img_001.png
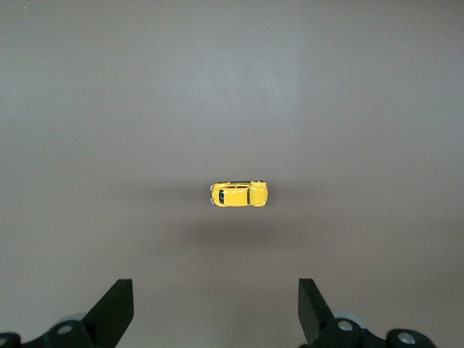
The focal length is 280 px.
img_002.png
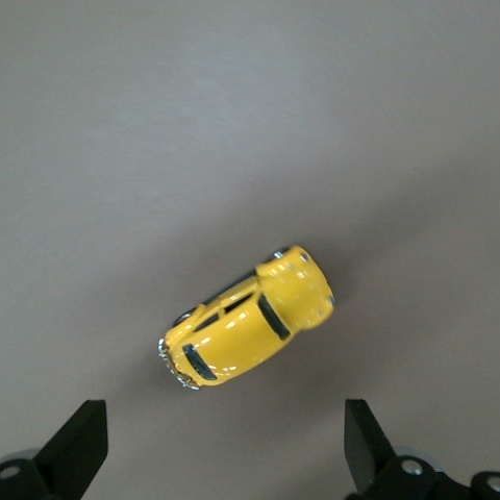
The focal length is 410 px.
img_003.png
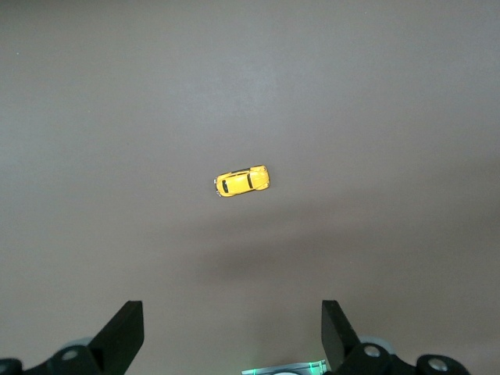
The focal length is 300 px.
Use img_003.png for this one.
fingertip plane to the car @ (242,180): 43.6 cm
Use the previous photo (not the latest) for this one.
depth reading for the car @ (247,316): 22.4 cm
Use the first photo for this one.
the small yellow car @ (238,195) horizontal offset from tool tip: right: 1.8 cm
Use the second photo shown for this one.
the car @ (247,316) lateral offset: right: 0.8 cm
